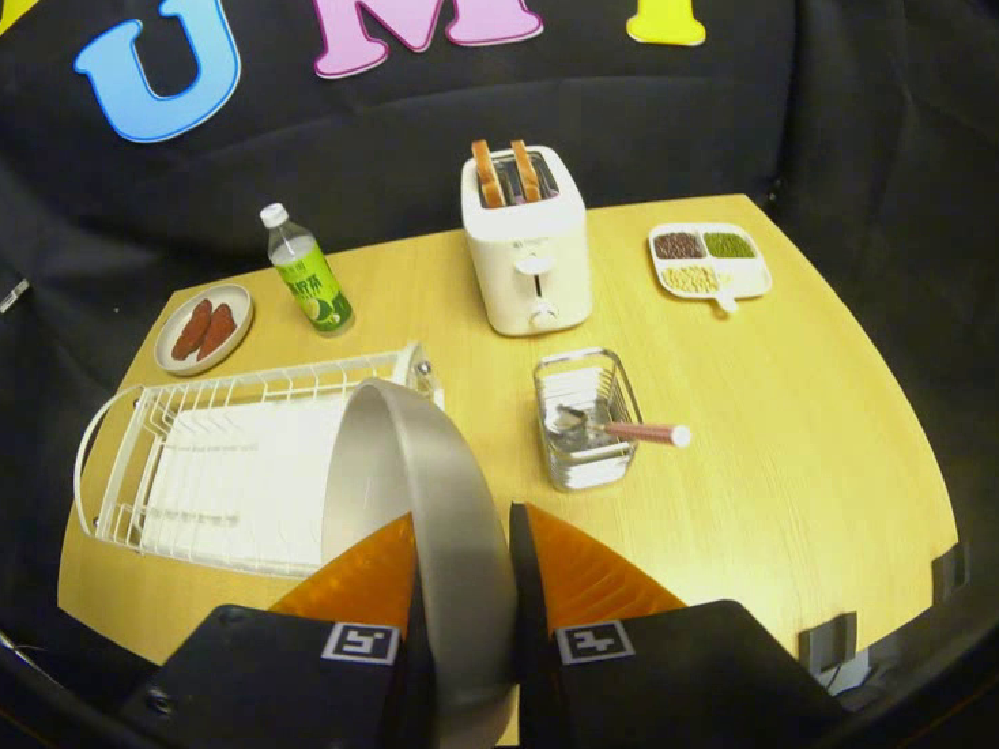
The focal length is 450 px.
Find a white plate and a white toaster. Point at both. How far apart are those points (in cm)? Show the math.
White plate: pixel (227, 294), depth: about 67.0 cm
White toaster: pixel (523, 236), depth: about 41.8 cm
Difference in the image plane: about 47.5 cm
Depth difference = 67.0 - 41.8 = 25.2 cm
Straight-line distance = sqrt(difference in the image plane^2 + depth difference^2) = sqrt(47.5^2 + 25.2^2) = 53.8 cm
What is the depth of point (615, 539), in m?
0.331
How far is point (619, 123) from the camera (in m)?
0.687
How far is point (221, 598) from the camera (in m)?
0.321
